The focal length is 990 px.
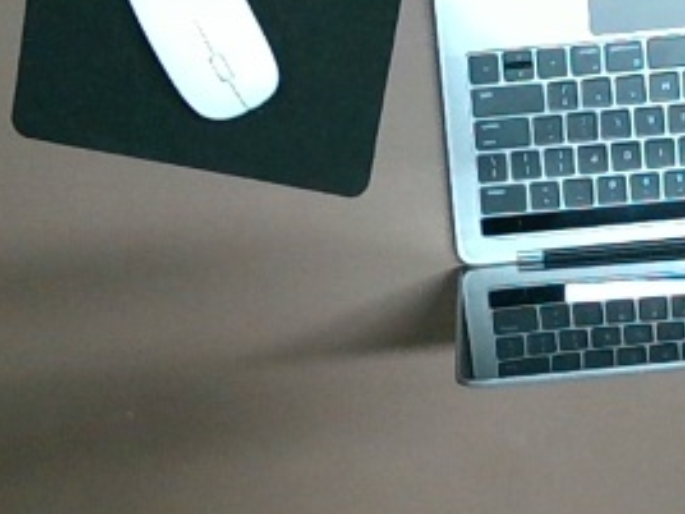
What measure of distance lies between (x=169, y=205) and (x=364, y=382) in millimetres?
152

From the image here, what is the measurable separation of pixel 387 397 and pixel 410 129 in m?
0.158

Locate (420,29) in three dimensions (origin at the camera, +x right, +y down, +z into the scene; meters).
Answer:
(0.044, -0.127, 0.543)

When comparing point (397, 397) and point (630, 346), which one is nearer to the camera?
point (630, 346)

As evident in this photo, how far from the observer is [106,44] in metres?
0.563

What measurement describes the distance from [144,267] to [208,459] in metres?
0.121

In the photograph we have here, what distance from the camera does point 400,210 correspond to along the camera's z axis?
0.565 m

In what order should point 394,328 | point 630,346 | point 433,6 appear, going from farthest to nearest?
point 394,328 → point 433,6 → point 630,346

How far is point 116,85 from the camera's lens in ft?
1.861

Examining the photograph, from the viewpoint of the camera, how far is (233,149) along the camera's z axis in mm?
568

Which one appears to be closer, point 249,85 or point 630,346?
point 630,346

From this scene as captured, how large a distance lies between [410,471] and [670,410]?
0.518 feet

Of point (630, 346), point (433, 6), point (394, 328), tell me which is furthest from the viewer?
point (394, 328)

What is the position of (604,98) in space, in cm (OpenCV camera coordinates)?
(14.5, -8.8, 53.3)

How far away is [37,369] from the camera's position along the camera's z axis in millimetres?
609

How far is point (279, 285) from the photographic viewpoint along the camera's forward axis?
58.2 cm

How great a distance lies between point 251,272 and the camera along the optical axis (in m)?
0.582

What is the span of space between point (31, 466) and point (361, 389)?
20.4 centimetres

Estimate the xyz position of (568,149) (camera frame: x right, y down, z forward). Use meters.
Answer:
(0.126, -0.060, 0.541)

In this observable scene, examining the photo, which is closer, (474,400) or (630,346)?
(630,346)

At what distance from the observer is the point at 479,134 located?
54.6 cm

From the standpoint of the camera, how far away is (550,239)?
55.4cm

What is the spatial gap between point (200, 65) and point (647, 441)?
0.335 metres
